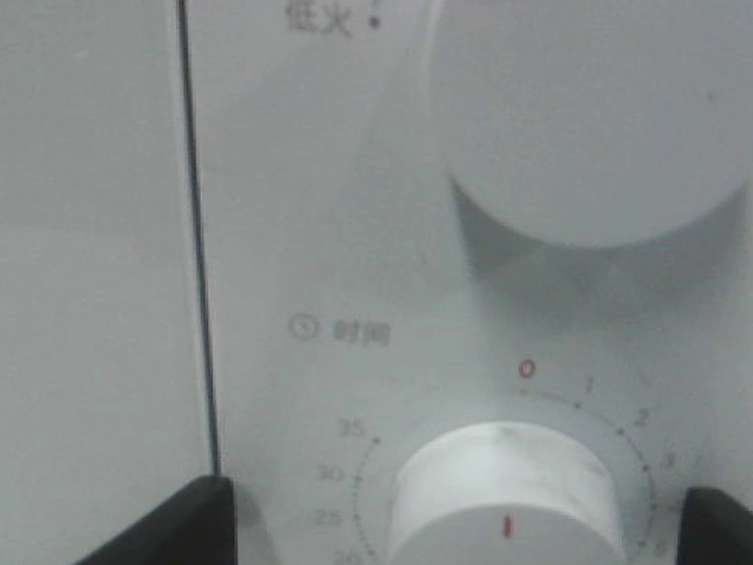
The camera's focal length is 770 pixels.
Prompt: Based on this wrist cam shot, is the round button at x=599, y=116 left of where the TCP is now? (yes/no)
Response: No.

